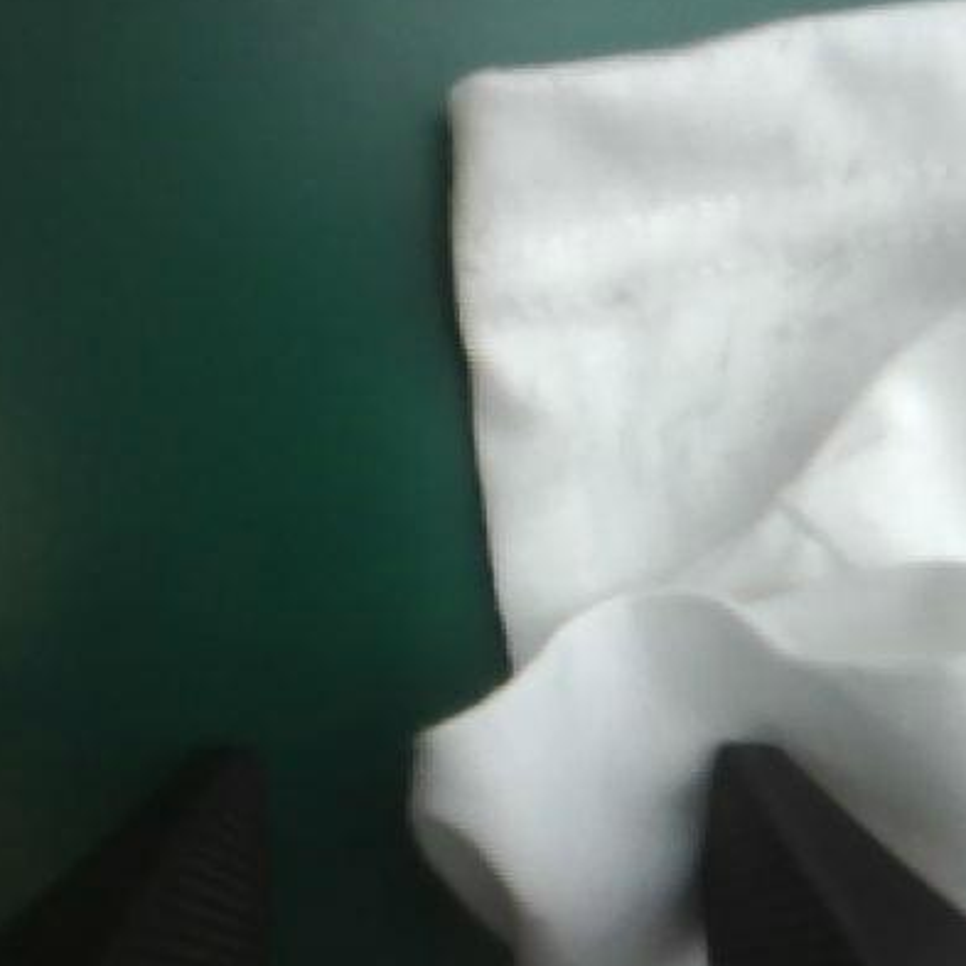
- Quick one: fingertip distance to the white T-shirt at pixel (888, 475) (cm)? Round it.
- Around 5cm to the white T-shirt at pixel (888, 475).
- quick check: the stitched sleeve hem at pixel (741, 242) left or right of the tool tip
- Right, that's it.
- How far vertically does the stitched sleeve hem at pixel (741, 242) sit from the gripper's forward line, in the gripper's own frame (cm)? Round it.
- 5cm up in the wrist view.
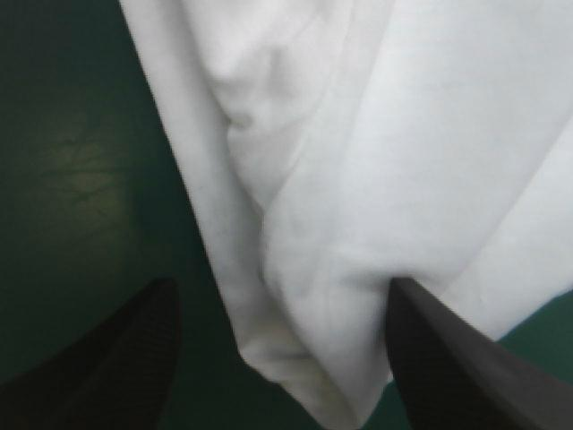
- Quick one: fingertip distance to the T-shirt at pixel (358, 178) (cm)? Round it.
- Around 4cm to the T-shirt at pixel (358, 178).
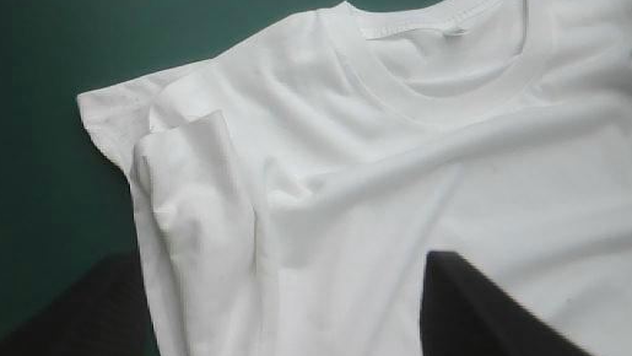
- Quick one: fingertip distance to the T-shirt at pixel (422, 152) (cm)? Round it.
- Around 30cm to the T-shirt at pixel (422, 152).
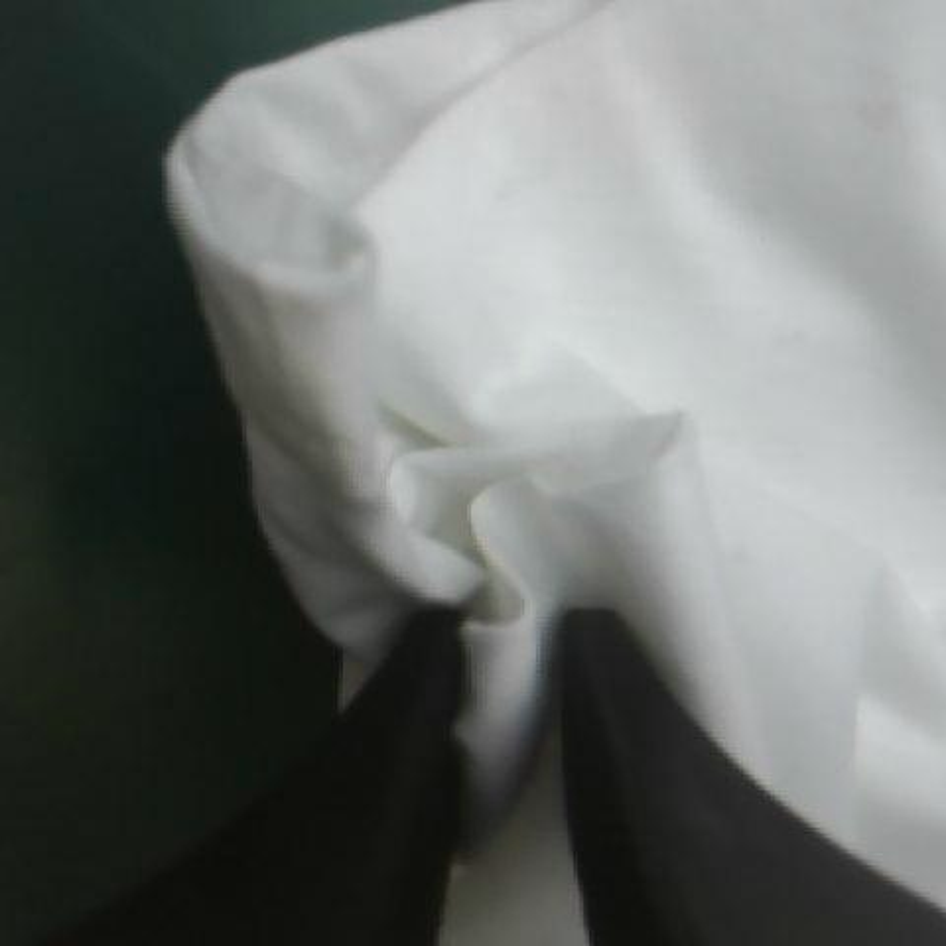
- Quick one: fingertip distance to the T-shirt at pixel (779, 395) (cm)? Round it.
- Around 5cm to the T-shirt at pixel (779, 395).
